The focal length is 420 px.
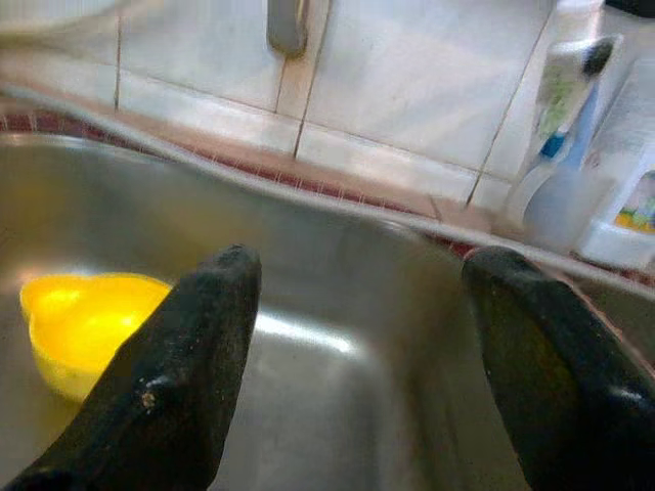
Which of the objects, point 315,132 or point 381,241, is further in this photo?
point 315,132

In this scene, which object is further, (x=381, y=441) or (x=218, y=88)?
(x=218, y=88)

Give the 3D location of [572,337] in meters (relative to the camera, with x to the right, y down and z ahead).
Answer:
(0.038, 0.015, 0.062)

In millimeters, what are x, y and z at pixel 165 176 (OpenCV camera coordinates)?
(-140, -55, 352)

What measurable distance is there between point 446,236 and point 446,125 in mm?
139

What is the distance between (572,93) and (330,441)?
323mm

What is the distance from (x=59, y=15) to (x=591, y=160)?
532 mm

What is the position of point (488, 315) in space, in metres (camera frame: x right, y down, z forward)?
(0.034, 0.016, 0.087)

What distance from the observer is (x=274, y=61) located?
40.2 cm

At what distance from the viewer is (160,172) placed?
1.149 ft

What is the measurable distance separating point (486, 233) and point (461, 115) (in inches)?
5.56

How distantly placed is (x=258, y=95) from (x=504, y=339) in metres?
0.390

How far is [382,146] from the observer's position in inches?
16.96

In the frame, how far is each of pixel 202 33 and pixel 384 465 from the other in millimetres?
415

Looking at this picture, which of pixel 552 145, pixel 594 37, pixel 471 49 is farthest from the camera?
pixel 471 49

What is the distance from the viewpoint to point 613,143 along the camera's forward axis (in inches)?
14.73

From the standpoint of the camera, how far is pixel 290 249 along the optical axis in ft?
1.226

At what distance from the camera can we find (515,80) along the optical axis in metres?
0.402

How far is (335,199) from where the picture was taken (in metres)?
0.354

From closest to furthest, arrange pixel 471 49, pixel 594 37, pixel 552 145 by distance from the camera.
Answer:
pixel 594 37, pixel 552 145, pixel 471 49

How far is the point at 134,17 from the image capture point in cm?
38.9

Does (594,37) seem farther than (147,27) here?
No

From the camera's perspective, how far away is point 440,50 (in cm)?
39.4
